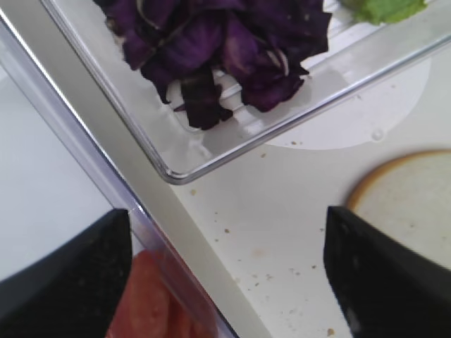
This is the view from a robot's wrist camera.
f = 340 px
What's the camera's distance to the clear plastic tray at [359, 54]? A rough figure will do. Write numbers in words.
Seven inches.

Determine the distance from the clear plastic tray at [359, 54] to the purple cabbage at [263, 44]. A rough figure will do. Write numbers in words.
Two inches.

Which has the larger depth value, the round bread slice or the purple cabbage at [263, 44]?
The round bread slice.

